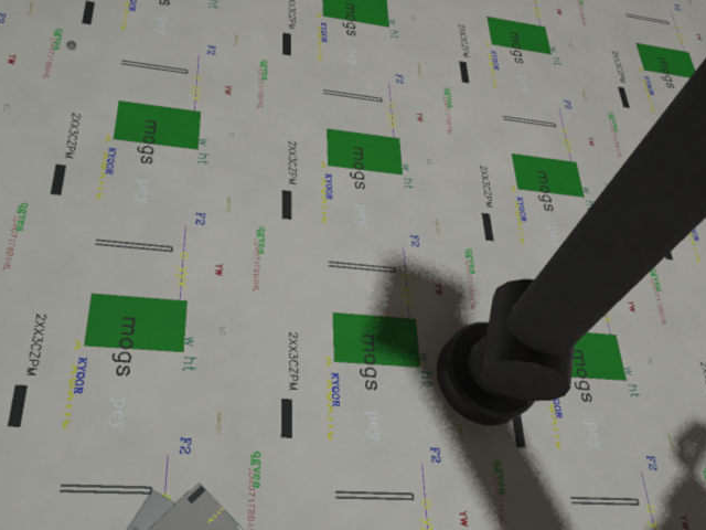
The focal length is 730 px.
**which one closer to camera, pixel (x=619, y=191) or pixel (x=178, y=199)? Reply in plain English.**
Pixel (x=619, y=191) is closer to the camera.

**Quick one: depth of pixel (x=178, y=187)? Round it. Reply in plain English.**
Maybe 30 inches.

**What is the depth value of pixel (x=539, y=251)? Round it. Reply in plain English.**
I'd estimate 34 inches.

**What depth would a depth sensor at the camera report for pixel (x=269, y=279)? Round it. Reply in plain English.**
Roughly 30 inches.

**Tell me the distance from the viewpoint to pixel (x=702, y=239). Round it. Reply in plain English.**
I'd say 37 inches.

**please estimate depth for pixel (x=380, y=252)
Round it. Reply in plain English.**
About 32 inches from the camera.

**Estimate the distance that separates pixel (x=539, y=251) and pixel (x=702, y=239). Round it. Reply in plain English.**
That's roughly 9 inches.

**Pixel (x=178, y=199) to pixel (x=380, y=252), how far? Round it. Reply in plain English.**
About 9 inches apart.

